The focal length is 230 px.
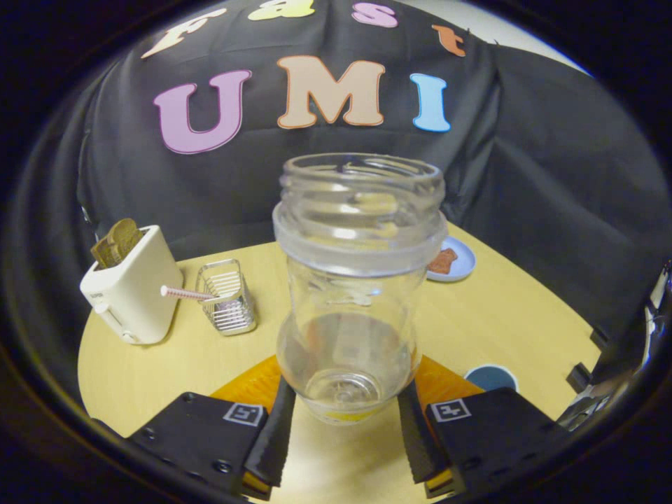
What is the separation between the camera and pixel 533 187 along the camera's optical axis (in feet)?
2.231

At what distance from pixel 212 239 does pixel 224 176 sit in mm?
238

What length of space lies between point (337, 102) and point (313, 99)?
0.247 feet

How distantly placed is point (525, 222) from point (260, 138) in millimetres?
1105

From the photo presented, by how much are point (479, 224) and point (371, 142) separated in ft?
2.308

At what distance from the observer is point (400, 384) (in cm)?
8.6

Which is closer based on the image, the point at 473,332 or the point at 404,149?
the point at 473,332

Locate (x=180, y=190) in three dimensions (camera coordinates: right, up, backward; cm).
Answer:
(-48.0, 22.2, -56.3)

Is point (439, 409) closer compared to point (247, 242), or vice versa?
point (439, 409)

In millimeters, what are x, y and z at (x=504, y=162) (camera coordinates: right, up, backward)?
(771, 496, -775)

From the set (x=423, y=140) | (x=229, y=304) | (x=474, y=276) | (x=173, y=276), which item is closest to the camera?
(x=229, y=304)

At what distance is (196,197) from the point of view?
59.5 cm

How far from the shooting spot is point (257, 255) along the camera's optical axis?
524mm

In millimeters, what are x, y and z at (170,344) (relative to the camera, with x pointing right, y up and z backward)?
(-291, -176, -288)

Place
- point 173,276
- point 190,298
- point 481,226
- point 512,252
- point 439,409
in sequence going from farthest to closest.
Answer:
point 481,226 > point 512,252 > point 173,276 > point 190,298 > point 439,409

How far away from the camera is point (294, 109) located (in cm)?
54.9

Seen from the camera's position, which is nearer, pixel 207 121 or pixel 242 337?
pixel 242 337

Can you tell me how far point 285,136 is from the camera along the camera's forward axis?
1.942ft

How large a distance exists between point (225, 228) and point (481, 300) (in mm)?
738

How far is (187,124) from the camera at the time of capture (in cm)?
46.2

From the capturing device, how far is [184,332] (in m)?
0.316

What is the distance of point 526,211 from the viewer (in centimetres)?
74.1

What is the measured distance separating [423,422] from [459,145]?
102.4cm
